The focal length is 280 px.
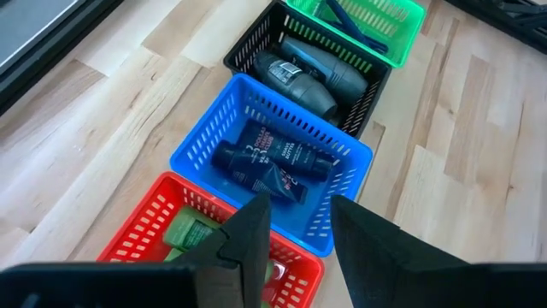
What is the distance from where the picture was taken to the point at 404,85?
376mm

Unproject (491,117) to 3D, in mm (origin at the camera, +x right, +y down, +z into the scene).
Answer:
(304, -56, 387)

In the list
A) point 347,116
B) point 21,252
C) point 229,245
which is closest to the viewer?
point 229,245

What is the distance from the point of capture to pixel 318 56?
308 mm

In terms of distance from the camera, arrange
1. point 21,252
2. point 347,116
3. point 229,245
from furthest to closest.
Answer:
point 347,116 > point 21,252 > point 229,245

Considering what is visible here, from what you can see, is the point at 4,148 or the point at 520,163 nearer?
the point at 4,148

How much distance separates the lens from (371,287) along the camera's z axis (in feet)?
0.235

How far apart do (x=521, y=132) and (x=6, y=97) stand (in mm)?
626

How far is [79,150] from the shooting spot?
10.65 inches

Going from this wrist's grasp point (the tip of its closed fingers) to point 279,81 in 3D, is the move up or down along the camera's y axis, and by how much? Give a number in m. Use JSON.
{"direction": "up", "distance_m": 0.101}

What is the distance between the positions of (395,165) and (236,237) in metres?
0.304

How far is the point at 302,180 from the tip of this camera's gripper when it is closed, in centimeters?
18.8

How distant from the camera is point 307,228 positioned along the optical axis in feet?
0.918

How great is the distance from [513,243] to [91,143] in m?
0.485

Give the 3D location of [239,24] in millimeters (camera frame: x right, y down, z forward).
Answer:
(-47, -172, 358)

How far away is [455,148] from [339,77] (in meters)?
0.188

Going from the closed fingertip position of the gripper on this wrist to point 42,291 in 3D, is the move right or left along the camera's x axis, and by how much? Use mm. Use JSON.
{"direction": "left", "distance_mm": 41}

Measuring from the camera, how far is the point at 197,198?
235mm

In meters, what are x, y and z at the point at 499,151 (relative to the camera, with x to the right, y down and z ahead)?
(0.302, -0.007, 0.369)

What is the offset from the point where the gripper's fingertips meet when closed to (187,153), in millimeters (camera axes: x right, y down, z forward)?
(-88, -22, 134)

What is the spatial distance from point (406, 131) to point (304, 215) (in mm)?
177

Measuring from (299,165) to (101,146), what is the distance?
0.200m

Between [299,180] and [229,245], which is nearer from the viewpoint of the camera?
[229,245]

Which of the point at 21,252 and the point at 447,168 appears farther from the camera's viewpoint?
the point at 447,168

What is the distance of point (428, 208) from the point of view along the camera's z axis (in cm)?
32.1

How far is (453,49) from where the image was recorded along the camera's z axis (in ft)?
1.373

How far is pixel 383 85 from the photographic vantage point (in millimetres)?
298
